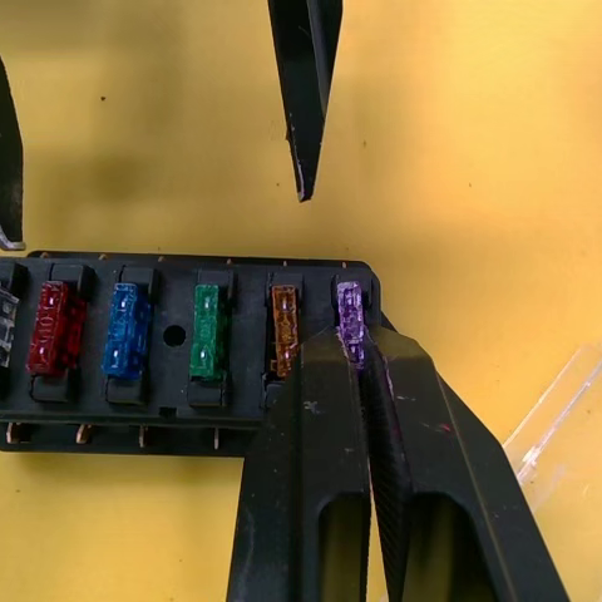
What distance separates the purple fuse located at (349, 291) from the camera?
102 mm
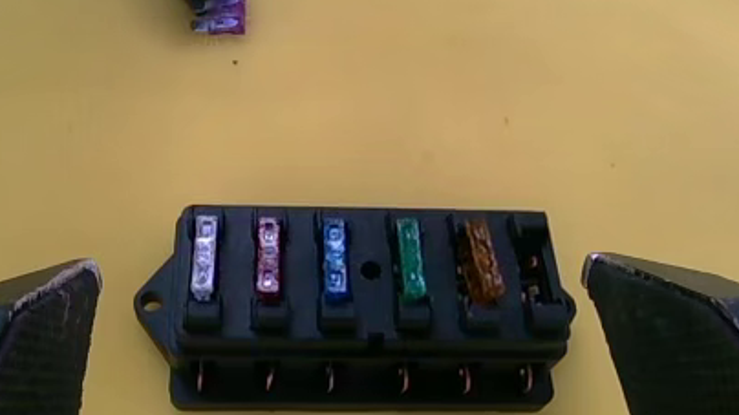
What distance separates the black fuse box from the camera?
166 mm
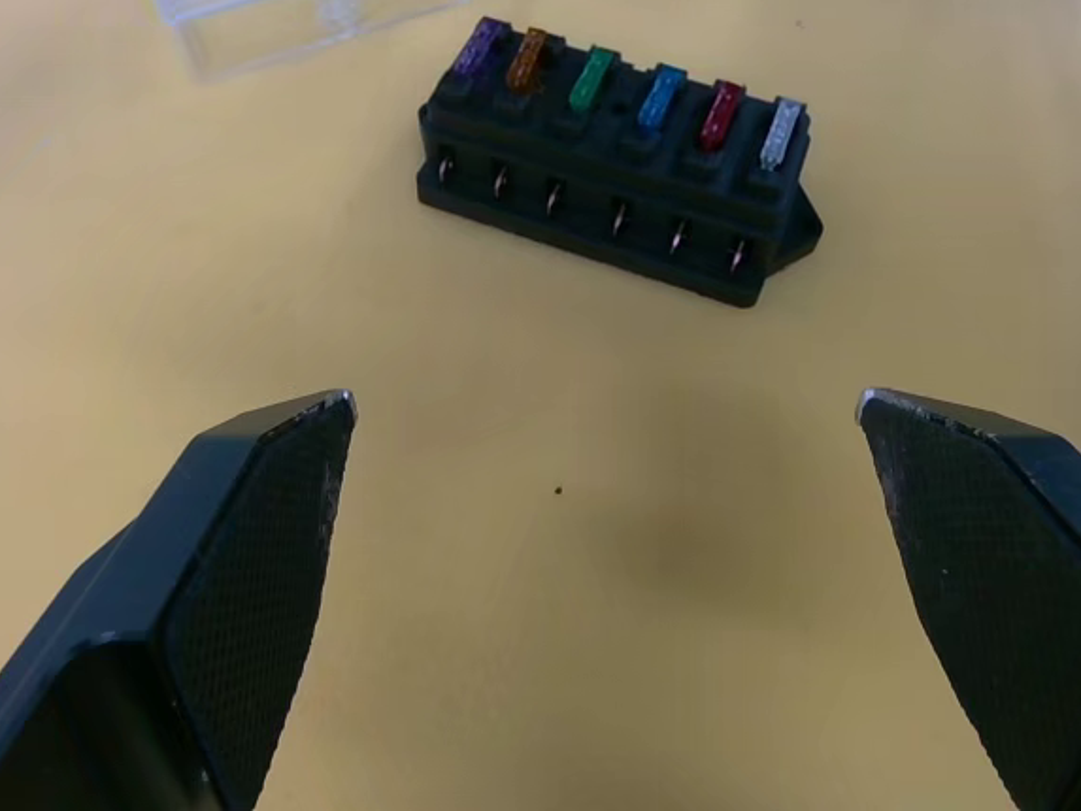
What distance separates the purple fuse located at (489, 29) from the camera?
186 mm
